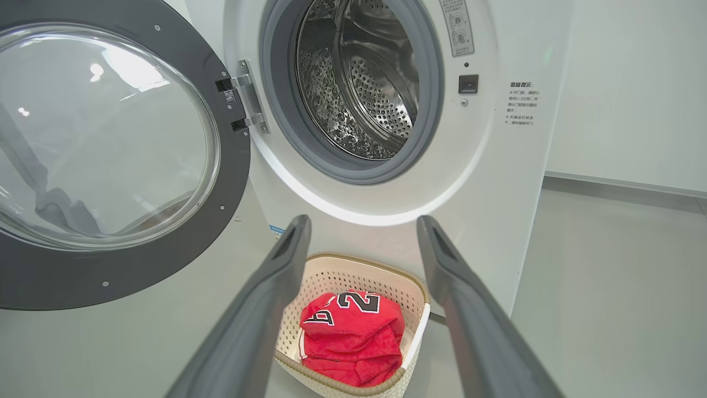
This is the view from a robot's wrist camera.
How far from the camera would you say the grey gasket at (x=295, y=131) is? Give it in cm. Around 51.4 cm.
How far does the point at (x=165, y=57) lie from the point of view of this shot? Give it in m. It's roughly 0.371 m from the lens.
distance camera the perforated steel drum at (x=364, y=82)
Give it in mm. Close to 738 mm.
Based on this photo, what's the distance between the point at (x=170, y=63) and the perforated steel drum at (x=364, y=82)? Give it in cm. ~48.0 cm
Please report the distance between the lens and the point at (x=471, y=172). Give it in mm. About 346 mm.
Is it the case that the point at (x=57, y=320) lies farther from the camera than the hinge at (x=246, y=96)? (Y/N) Y
